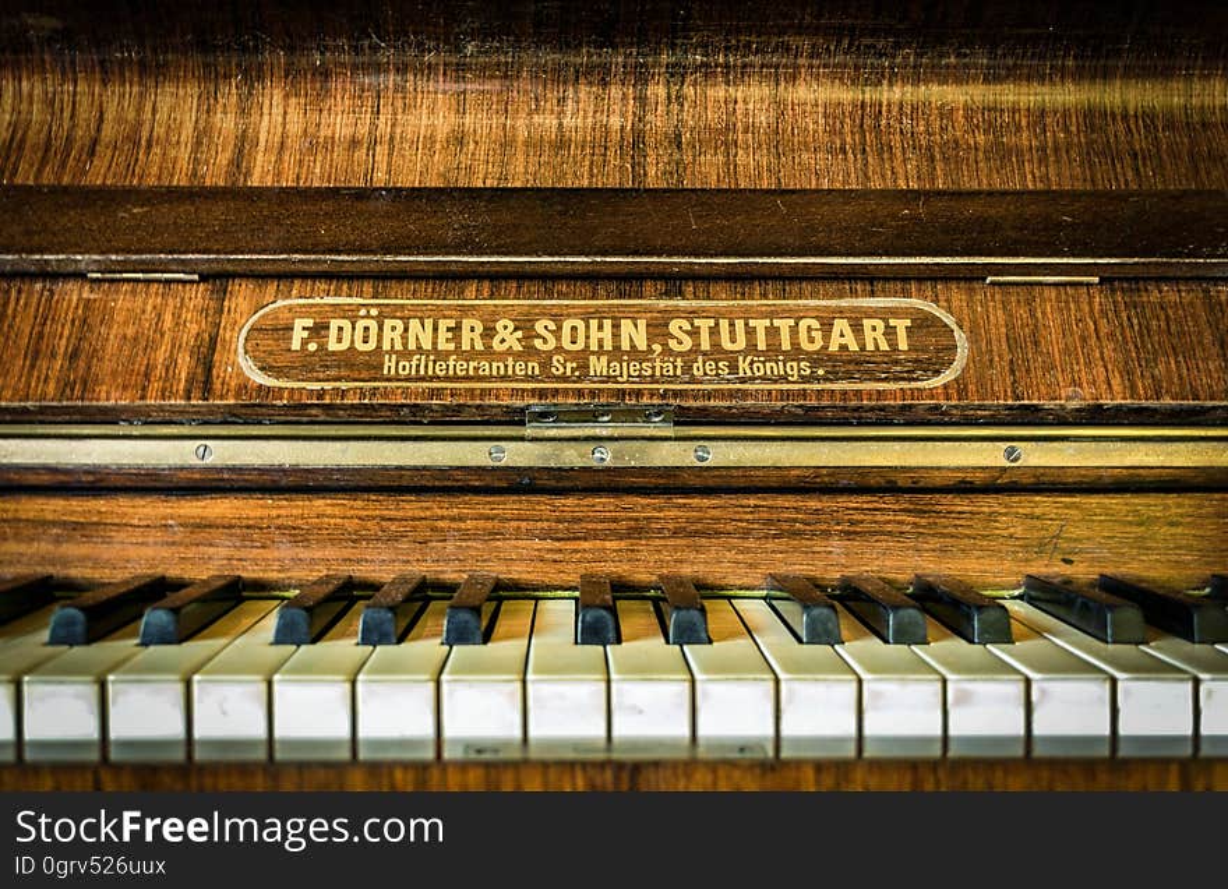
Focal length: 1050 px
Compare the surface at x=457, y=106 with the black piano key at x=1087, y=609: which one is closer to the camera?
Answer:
It looks like the black piano key at x=1087, y=609 is nearer.
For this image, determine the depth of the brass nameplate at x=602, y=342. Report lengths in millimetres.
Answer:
Around 394 millimetres.
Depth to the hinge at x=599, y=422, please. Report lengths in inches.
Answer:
I'd say 15.2 inches.
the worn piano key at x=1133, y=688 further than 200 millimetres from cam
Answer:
Yes.
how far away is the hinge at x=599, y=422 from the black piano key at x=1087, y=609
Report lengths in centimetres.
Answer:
Roughly 17.8 centimetres in a straight line.
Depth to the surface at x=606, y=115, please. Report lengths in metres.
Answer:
0.424 metres, roughly.
